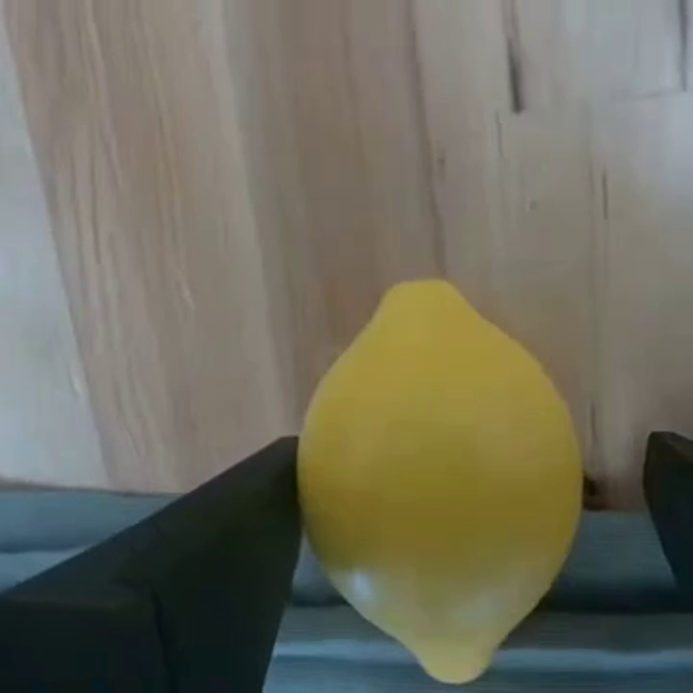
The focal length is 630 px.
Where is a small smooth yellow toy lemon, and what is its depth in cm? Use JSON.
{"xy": [441, 468], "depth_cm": 8.7}
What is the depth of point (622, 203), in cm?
10.6
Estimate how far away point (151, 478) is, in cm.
13.3
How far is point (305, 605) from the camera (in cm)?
12.3
